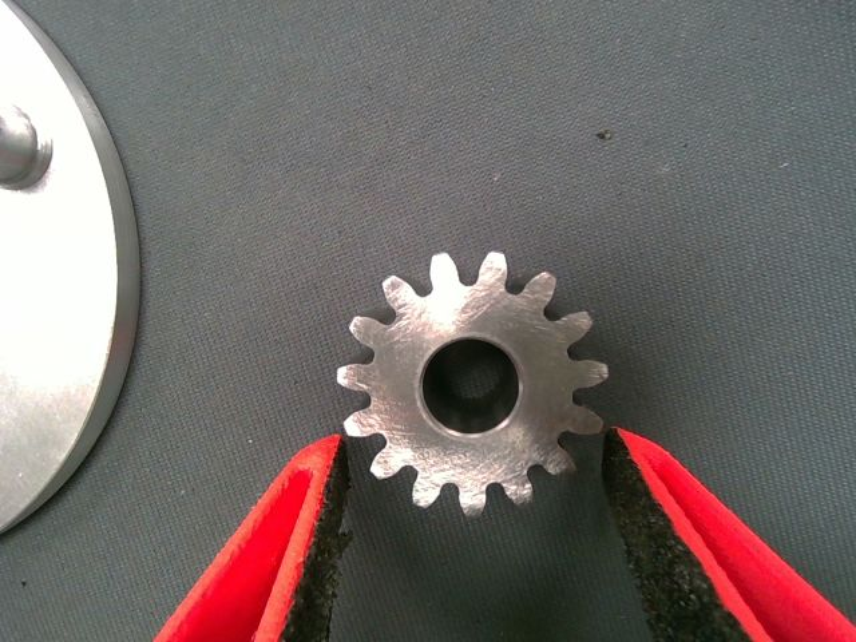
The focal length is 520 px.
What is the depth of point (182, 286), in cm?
10.4
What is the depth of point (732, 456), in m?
0.102
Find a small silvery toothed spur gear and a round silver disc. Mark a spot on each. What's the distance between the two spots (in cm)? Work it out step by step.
Small silvery toothed spur gear: pixel (479, 313), depth ≈ 8.6 cm
Round silver disc: pixel (70, 253), depth ≈ 9.7 cm
Offset in the image plane ≈ 7.8 cm
Depth offset = 9.7 − 8.6 = 1.1 cm
Total distance = √(offset in the image plane² + depth offset²) = √(7.8² + 1.1²) = 7.9 cm
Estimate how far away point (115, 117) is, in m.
0.101
